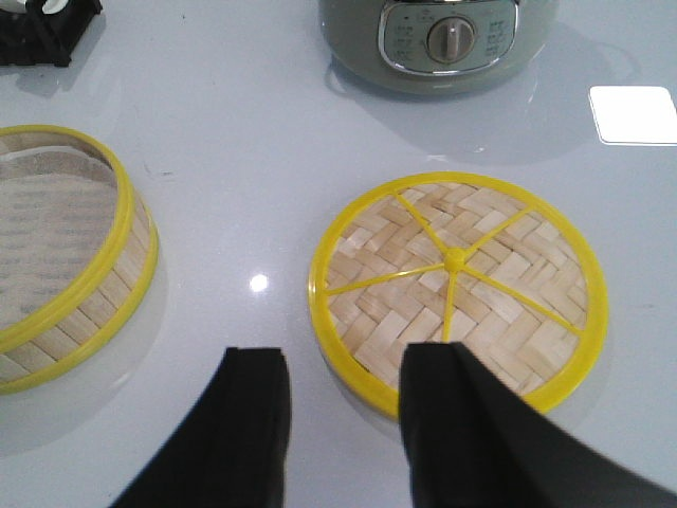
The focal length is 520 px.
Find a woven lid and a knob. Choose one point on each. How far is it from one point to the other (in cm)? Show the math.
Woven lid: pixel (438, 256), depth ≈ 38.7 cm
Knob: pixel (452, 34), depth ≈ 45.1 cm
Difference across the image ≈ 19.1 cm
Depth difference = 45.1 − 38.7 = 6.4 cm
Distance = √(difference across the image² + depth difference²) = √(19.1² + 6.4²) = 20.1 cm
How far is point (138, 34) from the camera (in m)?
0.650
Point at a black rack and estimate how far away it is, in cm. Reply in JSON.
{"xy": [34, 37], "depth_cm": 60.7}
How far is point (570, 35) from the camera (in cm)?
59.1
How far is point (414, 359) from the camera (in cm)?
10.7
